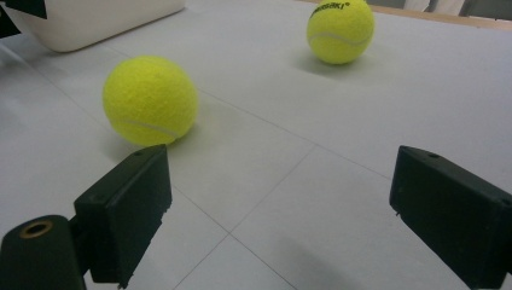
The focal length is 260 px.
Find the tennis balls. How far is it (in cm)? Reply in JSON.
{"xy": [150, 99], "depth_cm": 16.8}
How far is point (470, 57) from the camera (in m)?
0.274
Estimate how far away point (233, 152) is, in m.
0.199
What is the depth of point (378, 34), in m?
0.333
